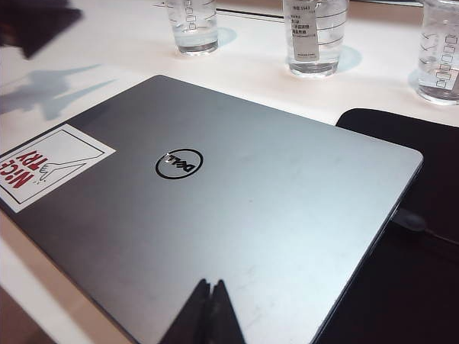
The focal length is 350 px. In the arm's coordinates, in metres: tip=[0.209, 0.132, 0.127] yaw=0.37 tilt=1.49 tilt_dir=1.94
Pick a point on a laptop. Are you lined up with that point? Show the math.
Laptop: at (226, 206)
Going straight down, the gripper lands: below the picture
Error right in the picture ≈ -0.012 m
Error up in the picture ≈ 0.122 m
Picture right, in the arm's axes = (cos(yaw), sin(yaw)) = (cos(0.37), sin(0.37)) = (0.932, 0.362)
Picture up, in the arm's axes = (-sin(yaw), cos(yaw)) = (-0.362, 0.932)
Move = error right × picture right + error up × picture up = -0.012 × (0.932, 0.362) + 0.122 × (-0.362, 0.932) = (-0.055, 0.109) m
New position = tip + move = (0.209, 0.132) + (-0.055, 0.109) = (0.154, 0.241) m
Distance to move = √((-0.055)² + 0.109²) = 0.122 m
Lined up (within 0.02 m)? 0.122 ≥ 0.02, so no
